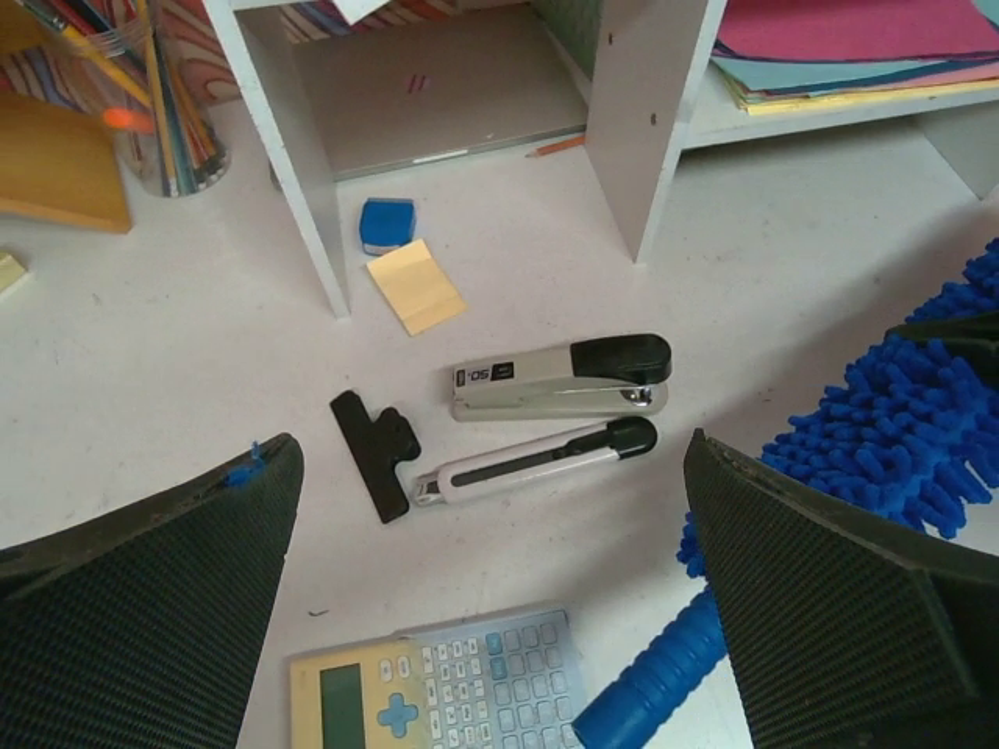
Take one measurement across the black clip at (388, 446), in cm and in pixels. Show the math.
True size ≈ 4.4 cm
Opposite edges: (356, 461), (415, 435)
Size in the image = √((415 - 356)² + (461 - 435)²) = 64 px
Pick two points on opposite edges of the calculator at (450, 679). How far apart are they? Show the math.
True size ≈ 16.3 cm
Opposite edges: (291, 679), (579, 679)
Size in the image = 579 - 291 = 288 px
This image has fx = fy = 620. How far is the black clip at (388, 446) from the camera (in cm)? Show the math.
Distance = focal length × true size / size in the image = 620 × 4.4 / 64 = 42.6 cm
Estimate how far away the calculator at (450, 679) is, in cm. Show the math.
Distance = focal length × true size / size in the image = 620 × 16.3 / 288 = 35.1 cm
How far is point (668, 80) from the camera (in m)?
0.383
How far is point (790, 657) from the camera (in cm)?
9.4
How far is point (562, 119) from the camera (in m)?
0.576
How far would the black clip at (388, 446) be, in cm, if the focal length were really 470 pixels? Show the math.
Distance = focal length × true size / size in the image = 470 × 4.4 / 64 = 32.3 cm
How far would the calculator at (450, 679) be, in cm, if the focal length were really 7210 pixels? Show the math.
Distance = focal length × true size / size in the image = 7210 × 16.3 / 288 = 408.1 cm
